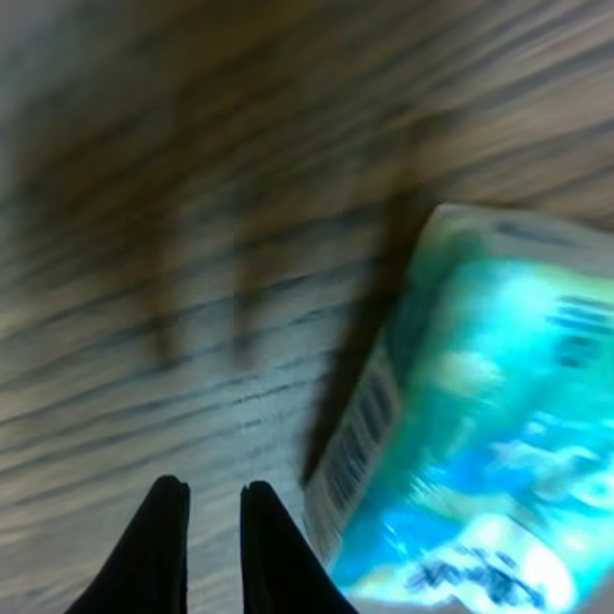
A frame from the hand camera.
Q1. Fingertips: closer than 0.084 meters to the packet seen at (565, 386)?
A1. yes

